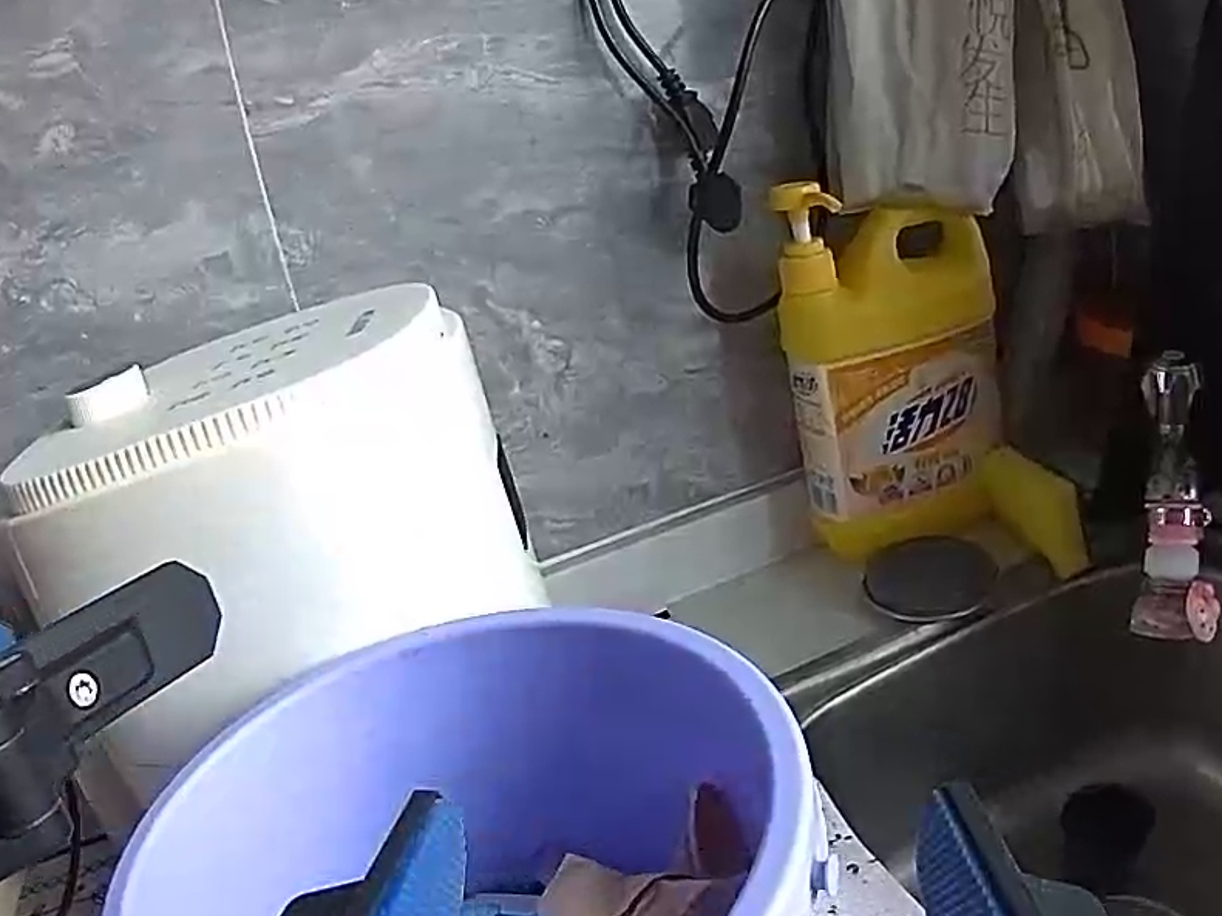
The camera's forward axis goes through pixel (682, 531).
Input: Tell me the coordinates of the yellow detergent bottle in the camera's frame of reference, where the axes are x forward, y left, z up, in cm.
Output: (54.7, -12.0, 13.1)
